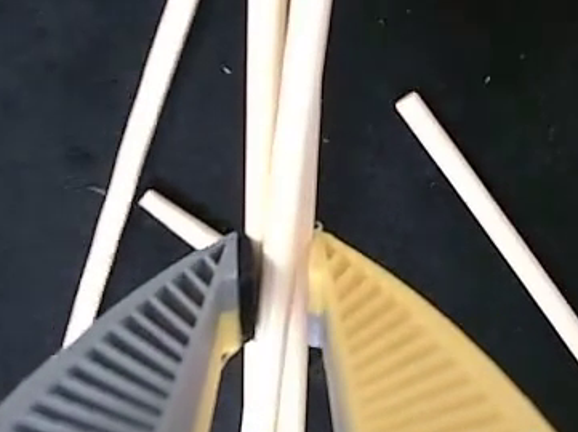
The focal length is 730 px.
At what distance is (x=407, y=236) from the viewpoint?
17.1cm

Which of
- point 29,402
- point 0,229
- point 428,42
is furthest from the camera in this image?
point 0,229

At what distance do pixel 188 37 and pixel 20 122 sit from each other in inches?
1.81

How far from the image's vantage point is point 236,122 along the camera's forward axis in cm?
16.5

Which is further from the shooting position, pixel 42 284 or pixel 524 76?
pixel 42 284

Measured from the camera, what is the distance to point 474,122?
6.31 inches

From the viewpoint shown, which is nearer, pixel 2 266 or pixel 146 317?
pixel 146 317

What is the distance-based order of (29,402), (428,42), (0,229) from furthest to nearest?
(0,229), (428,42), (29,402)

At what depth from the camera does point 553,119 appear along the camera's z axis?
6.23 inches

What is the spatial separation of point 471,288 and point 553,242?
0.021 metres

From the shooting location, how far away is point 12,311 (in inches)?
7.40

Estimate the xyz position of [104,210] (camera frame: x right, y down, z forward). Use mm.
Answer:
(-44, -1, 176)

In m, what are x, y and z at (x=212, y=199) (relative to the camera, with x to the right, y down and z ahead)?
(-0.018, -0.004, 0.172)

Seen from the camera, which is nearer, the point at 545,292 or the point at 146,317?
the point at 146,317

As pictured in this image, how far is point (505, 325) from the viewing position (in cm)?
17.6

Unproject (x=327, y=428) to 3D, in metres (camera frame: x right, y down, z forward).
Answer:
(0.010, 0.052, 0.187)

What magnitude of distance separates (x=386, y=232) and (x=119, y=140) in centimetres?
6.6

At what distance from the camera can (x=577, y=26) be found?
0.151 m

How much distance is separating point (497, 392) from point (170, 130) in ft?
0.329

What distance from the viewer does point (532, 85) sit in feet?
0.512

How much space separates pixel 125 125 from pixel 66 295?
47 millimetres

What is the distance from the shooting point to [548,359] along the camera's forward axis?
178 millimetres

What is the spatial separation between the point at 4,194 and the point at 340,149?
82 millimetres
